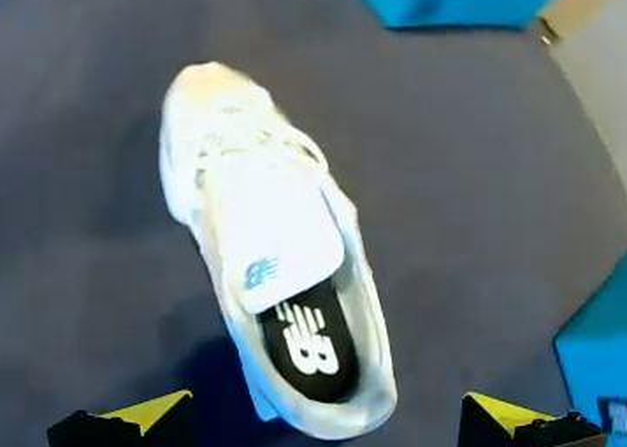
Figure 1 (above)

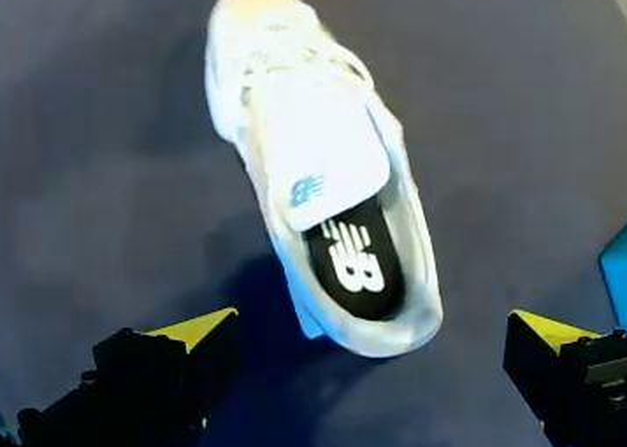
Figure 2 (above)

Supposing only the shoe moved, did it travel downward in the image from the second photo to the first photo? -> yes
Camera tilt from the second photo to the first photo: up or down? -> up
